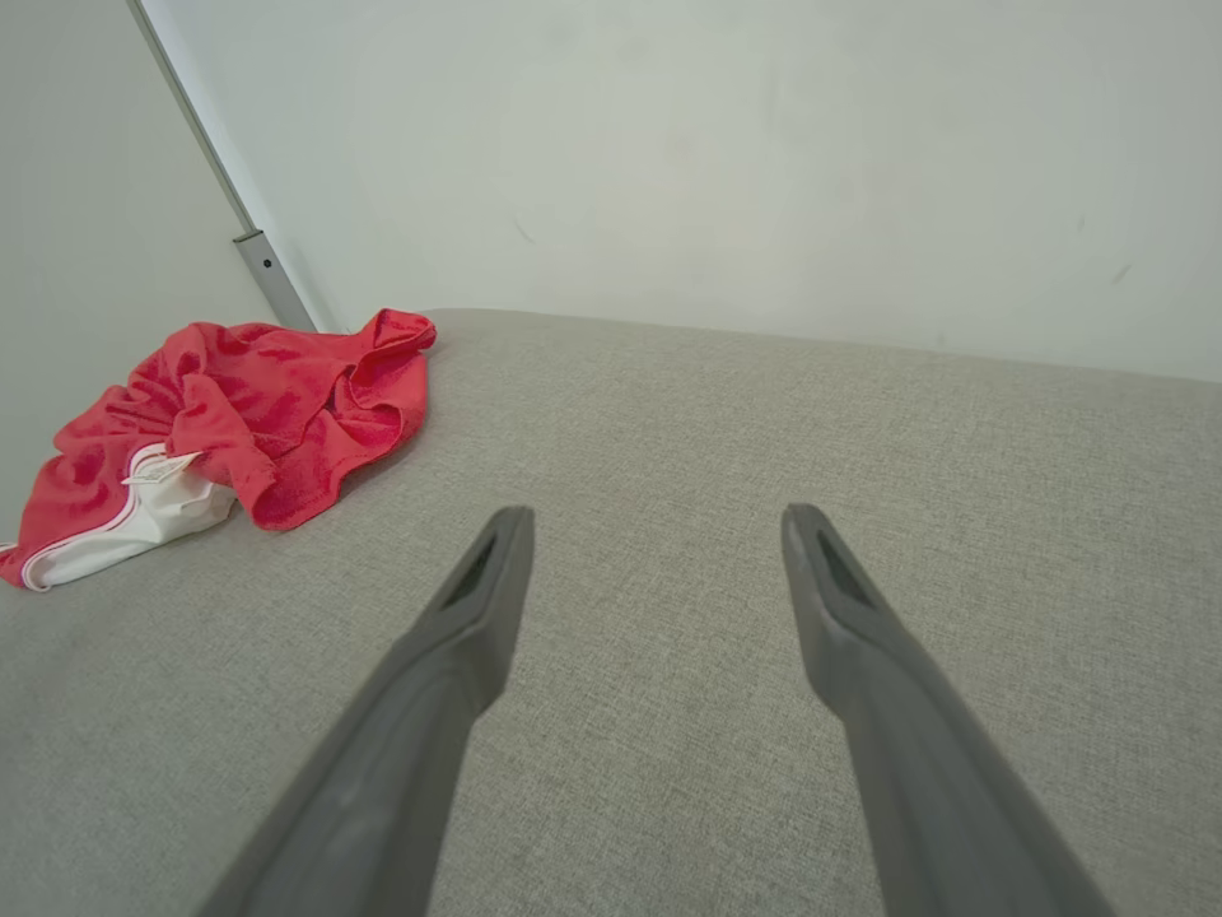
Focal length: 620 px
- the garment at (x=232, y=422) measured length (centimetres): 25.0
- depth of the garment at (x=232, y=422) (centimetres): 34.2
